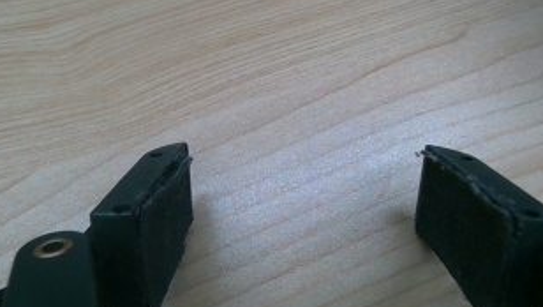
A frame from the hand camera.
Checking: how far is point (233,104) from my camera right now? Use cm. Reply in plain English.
Roughly 12.6 cm from the viewpoint.

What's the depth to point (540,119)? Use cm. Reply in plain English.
The camera is 12.4 cm from point (540,119).

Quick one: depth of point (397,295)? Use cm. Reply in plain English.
It's 9.7 cm away.

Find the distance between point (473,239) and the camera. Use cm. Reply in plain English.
The depth is 7.2 cm.

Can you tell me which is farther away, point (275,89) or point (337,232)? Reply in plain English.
My answer is point (275,89).

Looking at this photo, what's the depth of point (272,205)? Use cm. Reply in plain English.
About 10.9 cm from the camera.

